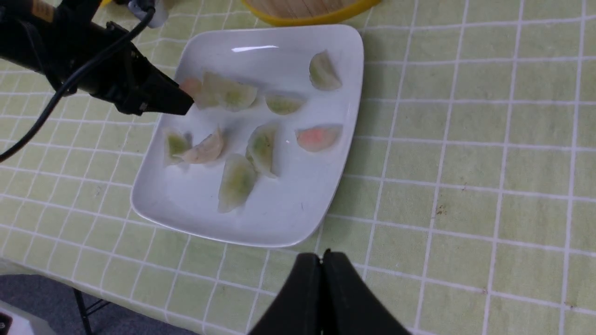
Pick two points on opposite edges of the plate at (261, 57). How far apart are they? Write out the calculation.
Actual size: about 24.1 cm
Opposite edges: (218, 240), (284, 28)
Apparent size = sqrt((284 - 218)^2 + (240 - 28)^2) = 222 px
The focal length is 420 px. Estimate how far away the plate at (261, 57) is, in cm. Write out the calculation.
Depth = focal length * actual size / apparent size = 420 * 24.1 / 222 = 45.6 cm
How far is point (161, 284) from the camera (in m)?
0.428
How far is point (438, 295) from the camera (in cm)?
32.6
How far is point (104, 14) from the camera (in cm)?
65.5
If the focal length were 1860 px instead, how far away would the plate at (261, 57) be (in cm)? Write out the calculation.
Depth = focal length * actual size / apparent size = 1860 * 24.1 / 222 = 201.9 cm
